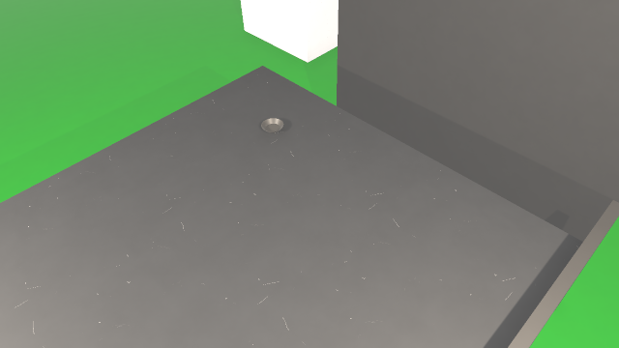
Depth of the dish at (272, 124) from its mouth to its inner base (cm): 1.0
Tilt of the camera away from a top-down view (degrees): 45
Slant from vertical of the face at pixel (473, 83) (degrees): 0
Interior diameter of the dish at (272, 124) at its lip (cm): 5.2
